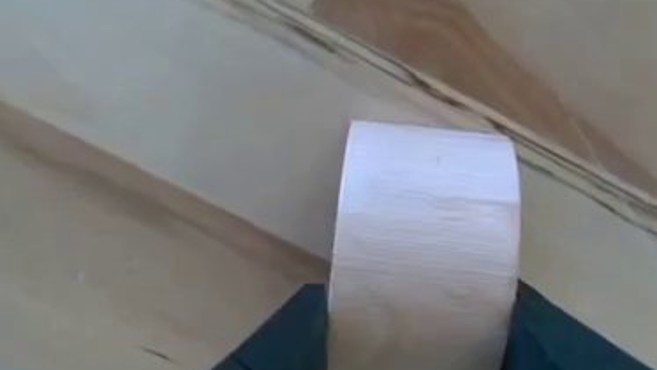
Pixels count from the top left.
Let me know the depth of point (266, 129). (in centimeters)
11.2cm.
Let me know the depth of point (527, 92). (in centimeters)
10.3cm.
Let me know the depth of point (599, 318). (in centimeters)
11.7cm.
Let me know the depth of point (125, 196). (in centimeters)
12.2cm.
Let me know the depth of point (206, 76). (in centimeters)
11.0cm.
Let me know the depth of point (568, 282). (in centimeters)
11.5cm.
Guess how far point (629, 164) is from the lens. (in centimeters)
10.5cm.
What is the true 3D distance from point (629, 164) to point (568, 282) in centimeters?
2.7cm.
